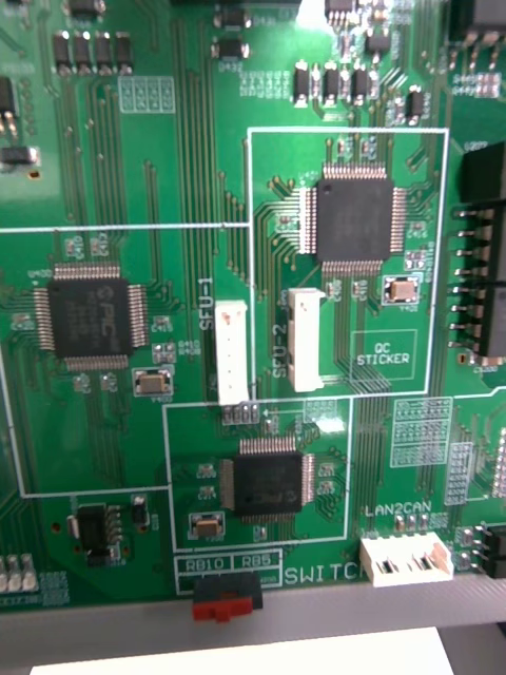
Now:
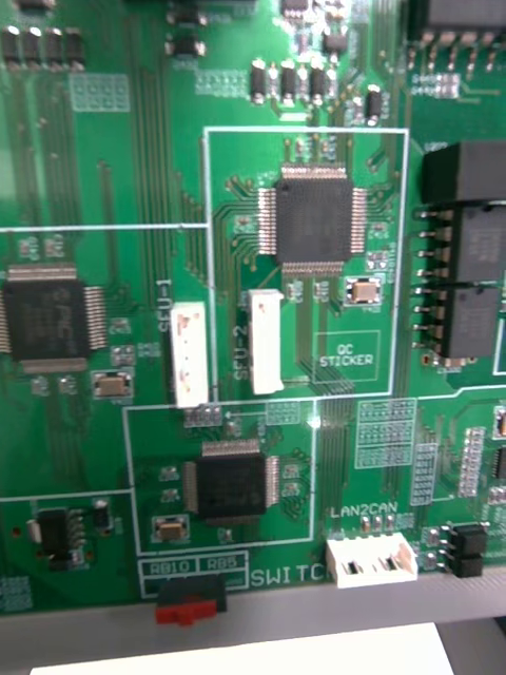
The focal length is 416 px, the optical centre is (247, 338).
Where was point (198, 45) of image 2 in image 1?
[243, 48]
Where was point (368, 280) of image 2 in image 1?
[406, 279]
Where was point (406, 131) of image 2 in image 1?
[446, 131]
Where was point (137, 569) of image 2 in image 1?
[173, 565]
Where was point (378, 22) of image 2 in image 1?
[421, 23]
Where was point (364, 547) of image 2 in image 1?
[398, 546]
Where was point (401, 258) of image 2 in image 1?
[439, 258]
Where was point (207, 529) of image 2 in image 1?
[242, 527]
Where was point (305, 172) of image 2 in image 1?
[345, 172]
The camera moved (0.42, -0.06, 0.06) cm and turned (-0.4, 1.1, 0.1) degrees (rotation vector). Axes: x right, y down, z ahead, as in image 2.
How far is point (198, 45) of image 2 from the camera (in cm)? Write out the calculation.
Match in image 1: (243, 48)
Lens distortion: small
With the camera's turn undone = (243, 48) rotated by (0.4, -1.1, -0.1) degrees = (234, 44)
Parallax in x = 234 - 198 = 36 px
Pixels from centre = 234 - 247 = -13 px
Depth = (focal length * move right - pixels from centre * move ahead) / parallax = (416 * 0.42 - (-13) * 0.06) / 36 = (174.72 - (-0.78)) / 36 = 175.5 / 36 = 4.9 cm
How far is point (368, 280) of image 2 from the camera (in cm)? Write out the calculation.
Match in image 1: (406, 279)
Lens distortion: small
With the camera's turn undone = (406, 279) rotated by (0.4, -1.1, -0.1) degrees = (397, 276)
Parallax in x = 397 - 368 = 29 px
Pixels from centre = 397 - 247 = 150 px
Depth = (focal length * move right - pixels from centre * move ahead) / parallax = (416 * 0.42 - 150 * 0.06) / 29 = (174.72 - 9) / 29 = 165.72 / 29 = 5.7 cm
